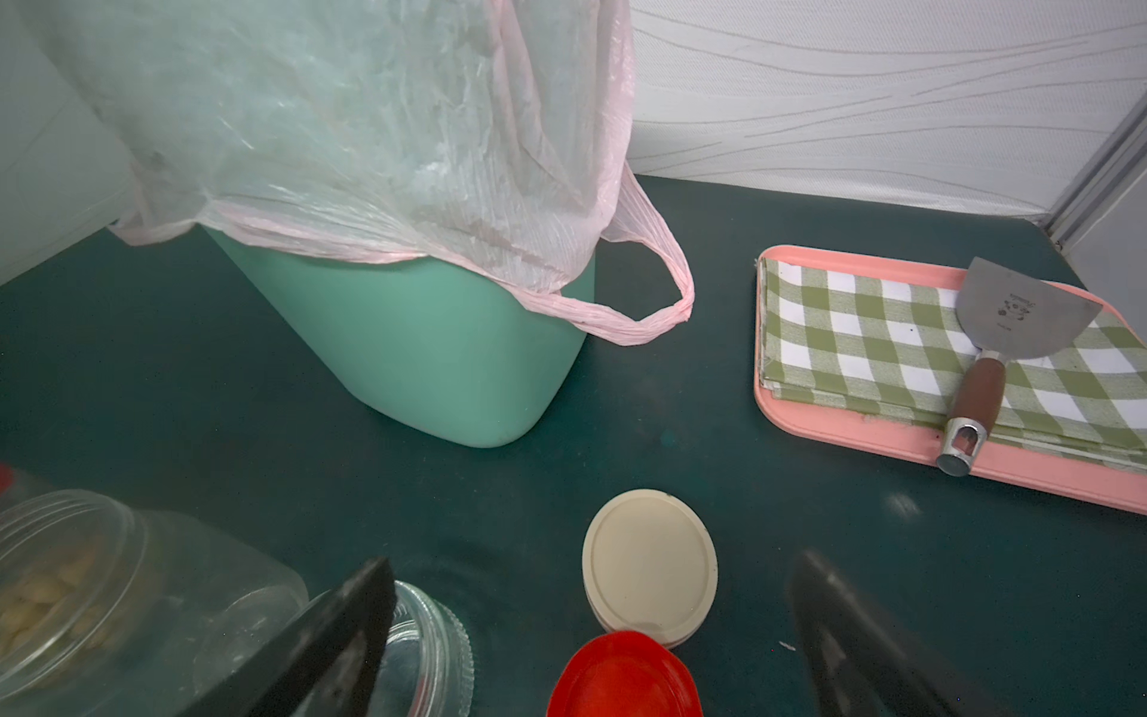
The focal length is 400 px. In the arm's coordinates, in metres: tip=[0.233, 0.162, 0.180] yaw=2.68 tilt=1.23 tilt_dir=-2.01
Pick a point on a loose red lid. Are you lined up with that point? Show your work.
Loose red lid: at (623, 677)
Spot straight below the gripper: (603, 677)
Gap right in the image: about 0.011 m
Gap up in the image: about 0.000 m
Image right, in the arm's axes = (cos(yaw), sin(yaw)) = (cos(2.68), sin(2.68)) = (-0.895, 0.445)
Image up, in the arm's axes = (-sin(yaw), cos(yaw)) = (-0.445, -0.895)
Move = gap right * image right + gap up * image up = 0.011 * (-0.895, 0.445) + 0.000 * (-0.445, -0.895) = (-0.010, 0.005) m
Goal = tip + move = (0.233, 0.162) + (-0.010, 0.005) = (0.223, 0.167) m
Length of the move = sqrt((-0.010)^2 + 0.005^2) = 0.011 m
Lined up (within 0.02 m)? 0.011 < 0.02, so yes
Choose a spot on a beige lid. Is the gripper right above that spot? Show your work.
Beige lid: at (650, 565)
Spot straight below the gripper: (603, 677)
Gap right in the image: about 0.030 m
Gap up in the image: about 0.050 m
Image right, in the arm's axes = (cos(yaw), sin(yaw)) = (cos(2.68), sin(2.68)) = (-0.895, 0.445)
Image up, in the arm's axes = (-sin(yaw), cos(yaw)) = (-0.445, -0.895)
Move = gap right * image right + gap up * image up = 0.030 * (-0.895, 0.445) + 0.050 * (-0.445, -0.895) = (-0.049, -0.031) m
Goal = tip + move = (0.233, 0.162) + (-0.049, -0.031) = (0.184, 0.131) m
Length of the move = sqrt((-0.049)^2 + (-0.031)^2) = 0.058 m
Lined up (within 0.02 m)? 0.058 >= 0.02, so no
